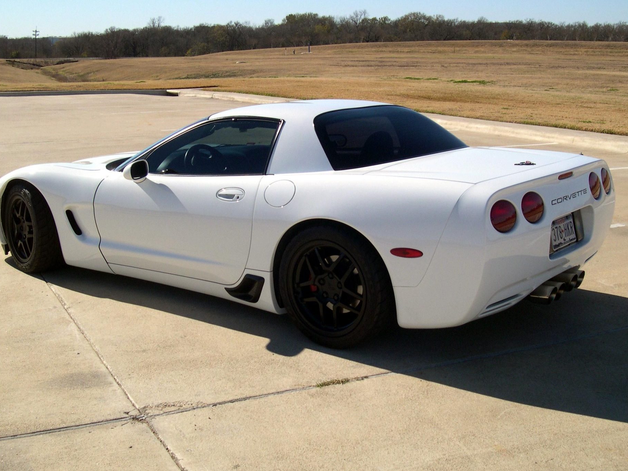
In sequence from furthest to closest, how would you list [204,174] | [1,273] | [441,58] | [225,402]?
[441,58] → [1,273] → [204,174] → [225,402]

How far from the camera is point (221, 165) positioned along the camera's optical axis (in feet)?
13.9

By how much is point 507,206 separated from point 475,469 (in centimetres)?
127

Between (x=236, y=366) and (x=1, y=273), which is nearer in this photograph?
(x=236, y=366)

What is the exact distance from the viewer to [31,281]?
16.4 feet

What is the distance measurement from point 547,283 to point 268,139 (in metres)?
1.81

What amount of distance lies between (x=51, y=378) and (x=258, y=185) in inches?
60.0

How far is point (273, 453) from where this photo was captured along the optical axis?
2.77 m

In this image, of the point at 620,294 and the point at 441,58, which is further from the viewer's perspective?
the point at 441,58

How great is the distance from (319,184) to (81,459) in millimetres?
1808

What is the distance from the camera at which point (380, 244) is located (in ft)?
11.1

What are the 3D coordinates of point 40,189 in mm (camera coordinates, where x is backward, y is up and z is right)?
(-4857, 333, -1975)

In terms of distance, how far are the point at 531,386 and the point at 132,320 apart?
2.41 metres

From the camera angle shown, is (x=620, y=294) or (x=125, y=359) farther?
(x=620, y=294)

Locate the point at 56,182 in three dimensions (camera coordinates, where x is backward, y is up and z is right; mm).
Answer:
(-4824, 382, -1847)

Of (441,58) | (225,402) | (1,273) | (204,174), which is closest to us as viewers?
(225,402)

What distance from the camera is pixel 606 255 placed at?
5521 mm

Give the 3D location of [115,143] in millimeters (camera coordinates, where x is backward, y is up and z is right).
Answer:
(-12898, 1764, -3794)

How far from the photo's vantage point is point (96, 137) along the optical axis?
13887 mm

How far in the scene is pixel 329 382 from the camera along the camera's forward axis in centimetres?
339

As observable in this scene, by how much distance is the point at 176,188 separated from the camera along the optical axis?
14.0 ft

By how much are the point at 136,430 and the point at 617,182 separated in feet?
24.7

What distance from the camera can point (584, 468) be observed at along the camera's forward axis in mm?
2635
